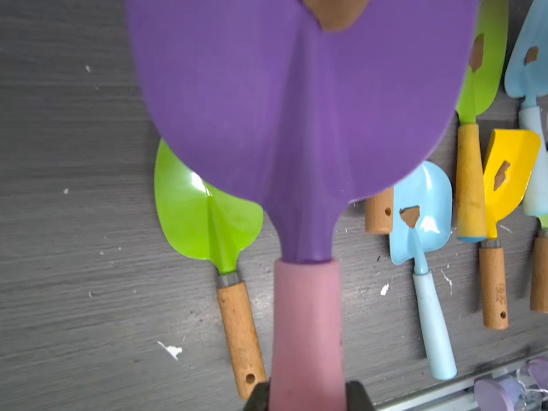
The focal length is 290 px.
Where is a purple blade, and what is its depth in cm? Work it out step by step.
Position in the image: (302, 115)
Edges: (156, 124), (447, 124)
Size in pixels = 447 - 156 = 291 px
Actual size: about 7.0 cm
Distance from the camera = focal length * actual size / size in pixels = 290 * 7.0 / 291 = 7.0 cm
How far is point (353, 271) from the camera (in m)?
0.265
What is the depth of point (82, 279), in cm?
19.5
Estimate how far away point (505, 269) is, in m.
0.332
